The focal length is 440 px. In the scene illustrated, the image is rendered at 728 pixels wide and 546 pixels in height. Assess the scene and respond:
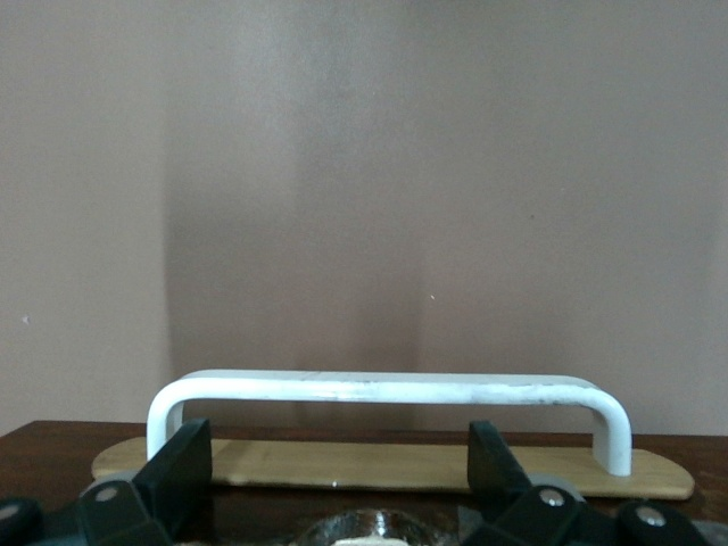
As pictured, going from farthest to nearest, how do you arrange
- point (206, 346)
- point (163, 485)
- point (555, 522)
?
point (206, 346) > point (163, 485) > point (555, 522)

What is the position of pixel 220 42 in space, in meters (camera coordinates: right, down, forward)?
(-0.093, -0.149, 0.276)

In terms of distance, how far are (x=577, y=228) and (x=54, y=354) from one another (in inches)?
14.60

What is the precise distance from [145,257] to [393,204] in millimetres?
172

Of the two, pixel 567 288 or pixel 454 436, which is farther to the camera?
pixel 567 288

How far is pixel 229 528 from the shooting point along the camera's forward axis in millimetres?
138

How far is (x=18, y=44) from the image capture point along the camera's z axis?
28.3cm

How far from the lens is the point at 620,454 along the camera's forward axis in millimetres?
157

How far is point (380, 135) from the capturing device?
279mm

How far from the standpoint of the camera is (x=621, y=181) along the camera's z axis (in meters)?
0.276

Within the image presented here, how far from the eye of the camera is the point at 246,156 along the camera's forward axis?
0.286 metres

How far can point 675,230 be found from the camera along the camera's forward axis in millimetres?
278

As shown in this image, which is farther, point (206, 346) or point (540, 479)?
point (206, 346)

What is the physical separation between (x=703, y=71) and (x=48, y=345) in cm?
46.7

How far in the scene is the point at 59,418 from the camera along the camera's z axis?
1.049 feet

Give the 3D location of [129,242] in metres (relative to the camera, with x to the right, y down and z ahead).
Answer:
(-0.162, -0.024, 0.298)

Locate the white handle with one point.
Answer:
(387, 387)

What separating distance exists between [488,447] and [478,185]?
0.620ft
